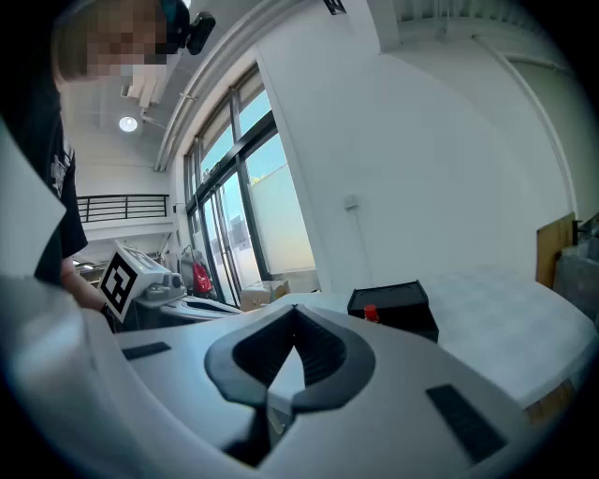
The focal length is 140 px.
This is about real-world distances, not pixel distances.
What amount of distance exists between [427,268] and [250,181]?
2.09 metres

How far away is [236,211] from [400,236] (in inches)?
81.00

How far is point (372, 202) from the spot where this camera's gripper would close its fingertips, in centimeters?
87.9

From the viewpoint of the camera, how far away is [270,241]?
5.609ft

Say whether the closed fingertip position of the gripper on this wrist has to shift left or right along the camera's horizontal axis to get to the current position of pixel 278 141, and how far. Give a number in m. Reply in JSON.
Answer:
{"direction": "left", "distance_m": 0.250}

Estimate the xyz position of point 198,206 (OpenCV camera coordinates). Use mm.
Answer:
(-2188, -689, 2662)

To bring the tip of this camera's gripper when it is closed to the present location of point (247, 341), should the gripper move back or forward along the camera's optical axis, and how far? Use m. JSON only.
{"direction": "back", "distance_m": 0.049}

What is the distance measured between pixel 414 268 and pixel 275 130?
1992 millimetres

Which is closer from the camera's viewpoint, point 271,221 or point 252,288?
point 252,288

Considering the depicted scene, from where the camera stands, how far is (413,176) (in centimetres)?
65.4

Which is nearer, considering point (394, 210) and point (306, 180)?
point (394, 210)

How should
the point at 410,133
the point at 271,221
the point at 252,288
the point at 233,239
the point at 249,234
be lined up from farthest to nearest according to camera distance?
the point at 233,239 → the point at 249,234 → the point at 271,221 → the point at 252,288 → the point at 410,133

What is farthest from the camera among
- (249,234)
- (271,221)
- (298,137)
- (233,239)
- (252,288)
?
(233,239)

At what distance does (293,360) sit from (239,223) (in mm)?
1988

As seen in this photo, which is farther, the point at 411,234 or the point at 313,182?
the point at 313,182

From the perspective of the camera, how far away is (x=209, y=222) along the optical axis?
100.52 inches

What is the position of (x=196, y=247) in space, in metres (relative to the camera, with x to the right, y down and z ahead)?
(-2.576, 0.238, 3.065)

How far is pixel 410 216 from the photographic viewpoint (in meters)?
0.69

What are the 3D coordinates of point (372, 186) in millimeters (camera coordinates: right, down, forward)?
(449, -319, 794)

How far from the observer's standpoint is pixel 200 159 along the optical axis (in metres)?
2.82

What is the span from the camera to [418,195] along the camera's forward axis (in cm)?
65.4

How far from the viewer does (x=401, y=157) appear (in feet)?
2.20

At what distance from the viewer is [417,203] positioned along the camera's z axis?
66.3cm

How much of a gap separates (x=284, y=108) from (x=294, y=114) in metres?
0.18

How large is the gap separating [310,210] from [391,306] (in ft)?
2.66

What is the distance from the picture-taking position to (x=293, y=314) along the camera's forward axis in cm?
9.8

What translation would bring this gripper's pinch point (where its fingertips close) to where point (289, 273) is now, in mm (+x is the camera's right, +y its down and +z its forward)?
(-111, 373, 1544)
